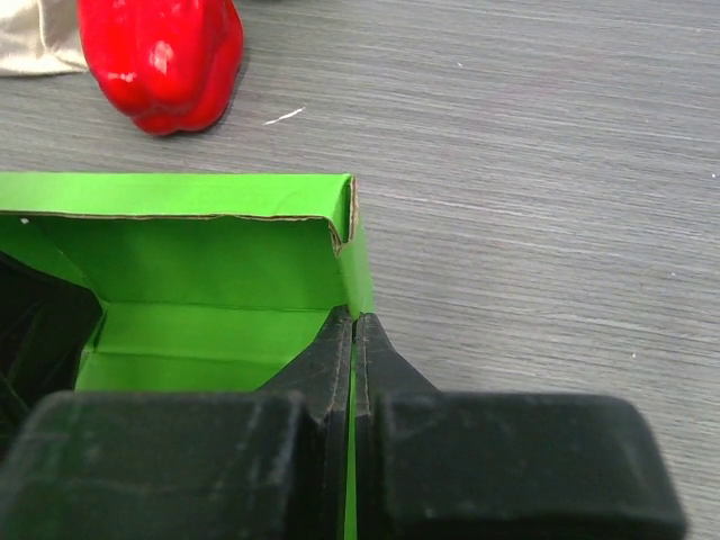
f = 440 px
<question>is the box at 216,275 down or up from the pepper in the photo? one word answer</question>
<answer>Down.</answer>
<question>The box at 216,275 to the right of fingertips?</question>
<answer>No.</answer>
<question>Which way, right or left, must a person slide the pepper in this image to put it in line with the gripper?</question>
<answer>Right.</answer>
